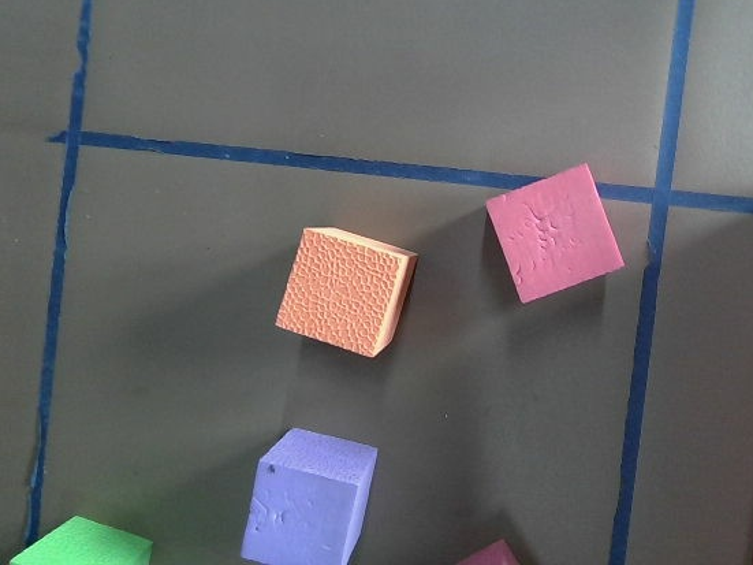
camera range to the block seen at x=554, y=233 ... 13.7 in.
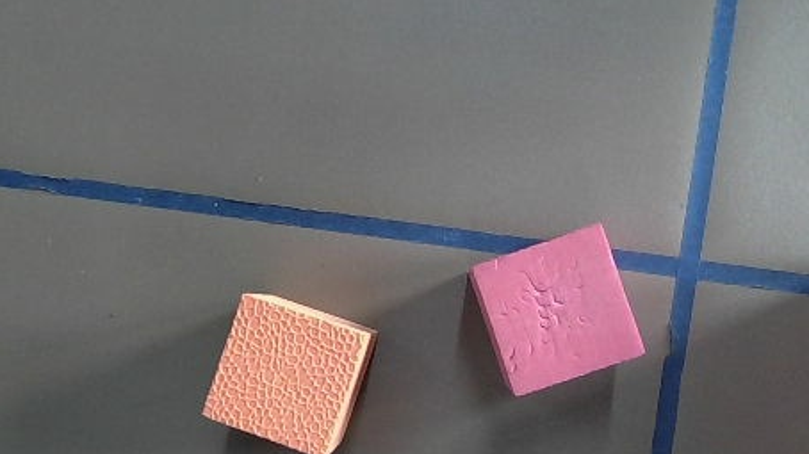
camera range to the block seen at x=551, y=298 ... 14.2 in.
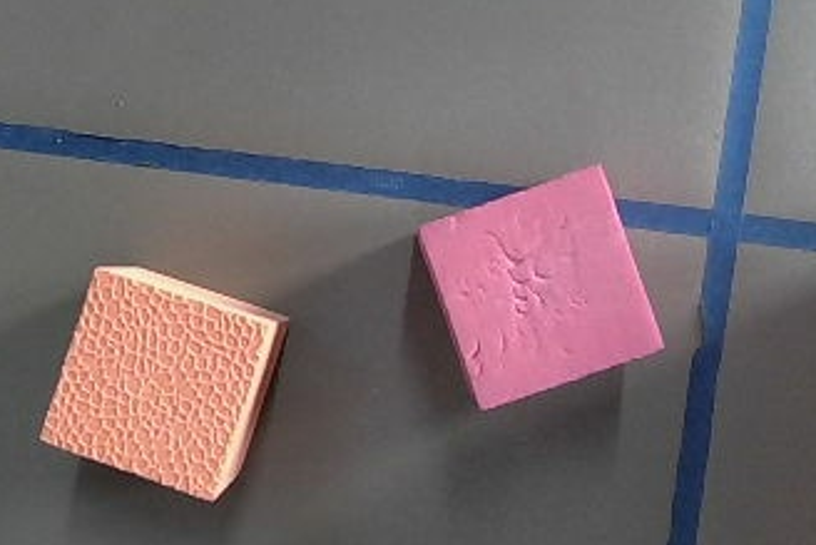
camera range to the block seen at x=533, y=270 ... 14.1 in.
